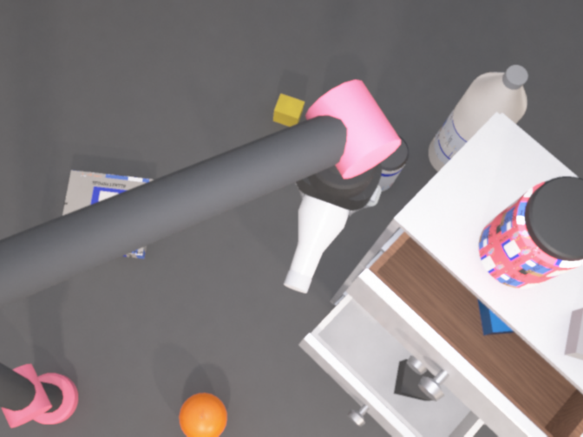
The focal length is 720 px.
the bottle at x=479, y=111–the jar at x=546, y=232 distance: 51 cm
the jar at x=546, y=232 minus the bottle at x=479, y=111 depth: -48 cm
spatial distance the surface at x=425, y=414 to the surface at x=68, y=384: 55 cm
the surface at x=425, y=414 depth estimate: 107 cm
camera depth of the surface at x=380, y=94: 133 cm
